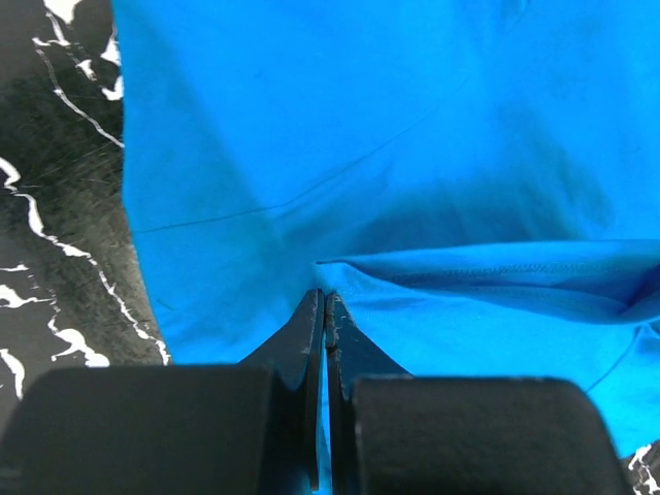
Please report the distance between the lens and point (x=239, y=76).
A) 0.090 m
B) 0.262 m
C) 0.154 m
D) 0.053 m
C) 0.154 m
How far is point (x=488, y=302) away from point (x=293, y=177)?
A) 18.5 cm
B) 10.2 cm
B) 10.2 cm
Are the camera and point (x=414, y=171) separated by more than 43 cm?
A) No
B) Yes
A) No
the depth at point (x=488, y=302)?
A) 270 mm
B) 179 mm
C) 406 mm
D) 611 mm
B) 179 mm
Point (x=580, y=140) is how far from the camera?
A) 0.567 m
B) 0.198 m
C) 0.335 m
B) 0.198 m
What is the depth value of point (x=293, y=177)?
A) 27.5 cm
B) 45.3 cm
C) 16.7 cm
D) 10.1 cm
C) 16.7 cm
